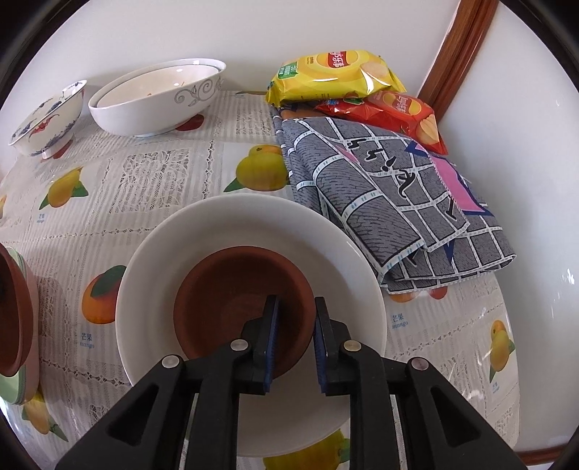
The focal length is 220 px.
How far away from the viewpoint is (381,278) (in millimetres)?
115

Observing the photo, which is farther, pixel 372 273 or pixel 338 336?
pixel 372 273

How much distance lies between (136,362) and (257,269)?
0.077m

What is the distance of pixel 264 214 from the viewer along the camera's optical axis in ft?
0.382

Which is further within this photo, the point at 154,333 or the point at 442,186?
the point at 442,186

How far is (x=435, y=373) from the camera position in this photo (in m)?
0.054

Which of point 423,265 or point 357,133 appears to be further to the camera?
point 357,133

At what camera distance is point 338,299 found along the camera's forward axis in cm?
11.5

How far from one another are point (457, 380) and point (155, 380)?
0.227 metres

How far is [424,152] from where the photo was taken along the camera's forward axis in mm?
214

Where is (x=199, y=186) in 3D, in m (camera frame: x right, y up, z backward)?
(-0.087, 0.055, -0.187)

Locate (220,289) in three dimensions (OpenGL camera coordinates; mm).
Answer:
(-41, -24, -116)

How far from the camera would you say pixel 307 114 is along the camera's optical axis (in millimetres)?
271

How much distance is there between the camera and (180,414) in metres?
0.046

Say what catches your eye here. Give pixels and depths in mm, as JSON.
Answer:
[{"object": "yellow crisp packet", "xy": [333, 76], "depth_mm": 225}, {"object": "folded grey checked cloth", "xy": [391, 203], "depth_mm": 130}]

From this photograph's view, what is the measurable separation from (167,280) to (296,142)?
5.80 inches

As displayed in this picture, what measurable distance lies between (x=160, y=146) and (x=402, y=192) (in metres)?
0.263

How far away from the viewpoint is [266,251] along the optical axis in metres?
0.115
